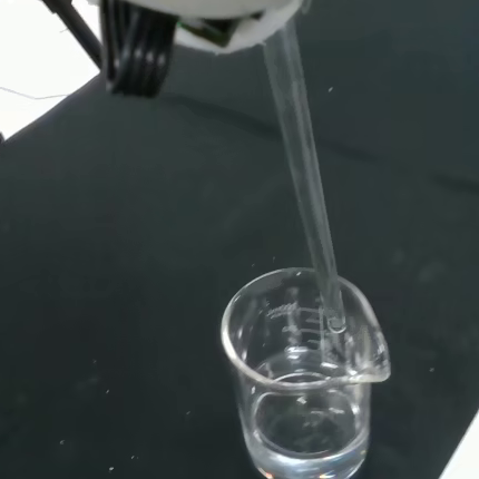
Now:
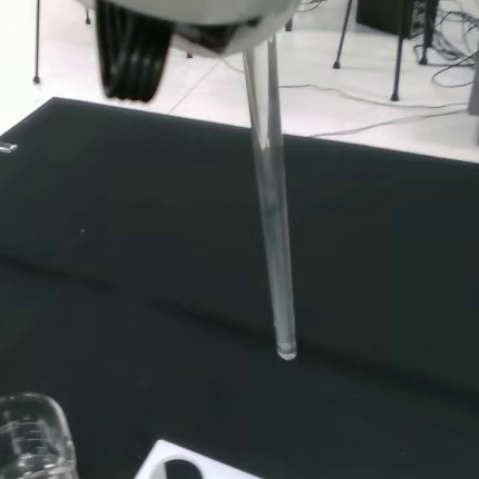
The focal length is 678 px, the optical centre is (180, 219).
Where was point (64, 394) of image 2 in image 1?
hidden
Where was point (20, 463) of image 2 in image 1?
[292, 356]
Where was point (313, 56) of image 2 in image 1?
out of view
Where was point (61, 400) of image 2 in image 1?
hidden
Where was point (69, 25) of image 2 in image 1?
out of view
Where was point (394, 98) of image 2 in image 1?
out of view
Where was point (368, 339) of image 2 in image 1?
out of view
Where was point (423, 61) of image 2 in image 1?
out of view
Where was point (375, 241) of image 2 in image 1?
out of view
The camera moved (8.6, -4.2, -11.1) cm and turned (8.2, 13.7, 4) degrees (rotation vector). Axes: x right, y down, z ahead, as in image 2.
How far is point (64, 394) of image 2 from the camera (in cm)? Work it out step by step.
In image 1: hidden, so can't triangulate
Depth ~ 56.1 cm
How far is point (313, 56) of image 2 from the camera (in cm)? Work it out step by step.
In image 1: out of view, so can't triangulate
Depth ~ 302.5 cm
